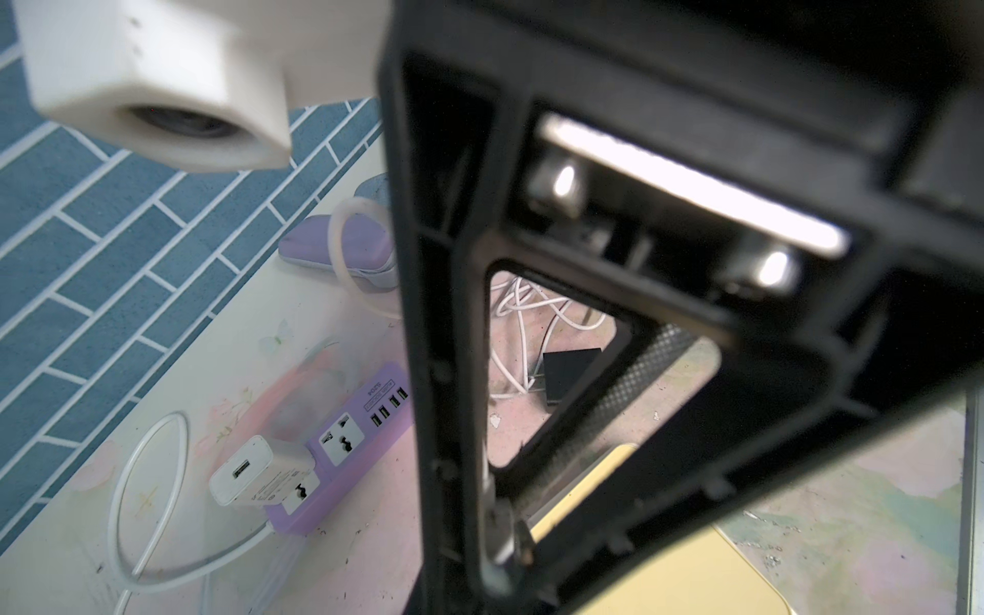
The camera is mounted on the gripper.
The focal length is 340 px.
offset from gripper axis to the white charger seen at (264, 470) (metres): left 0.155, down 0.108
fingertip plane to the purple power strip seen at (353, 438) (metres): 0.167
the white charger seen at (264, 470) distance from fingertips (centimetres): 22.2
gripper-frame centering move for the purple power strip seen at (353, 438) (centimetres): left 11.1, down 12.9
